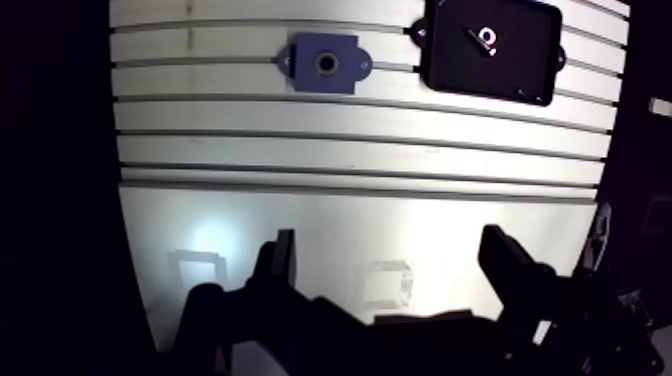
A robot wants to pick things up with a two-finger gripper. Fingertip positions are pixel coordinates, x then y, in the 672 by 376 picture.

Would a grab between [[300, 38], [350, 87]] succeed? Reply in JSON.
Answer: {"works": false, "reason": "too_narrow"}

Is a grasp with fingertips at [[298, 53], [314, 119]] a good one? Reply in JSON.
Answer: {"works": false, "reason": "finger_hits_object"}

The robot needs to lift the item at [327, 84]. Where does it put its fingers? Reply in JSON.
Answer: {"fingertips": [[323, 97], [328, 28]]}

